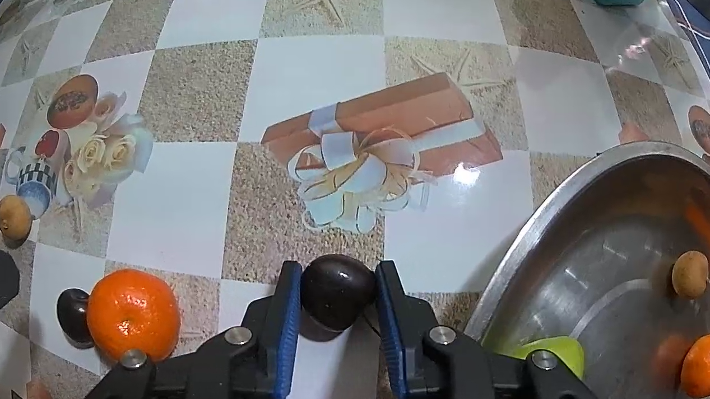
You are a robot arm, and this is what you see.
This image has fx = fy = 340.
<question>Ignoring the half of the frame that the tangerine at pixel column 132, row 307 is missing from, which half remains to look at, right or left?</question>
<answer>left</answer>
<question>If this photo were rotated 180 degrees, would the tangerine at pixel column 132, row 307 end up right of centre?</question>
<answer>yes</answer>
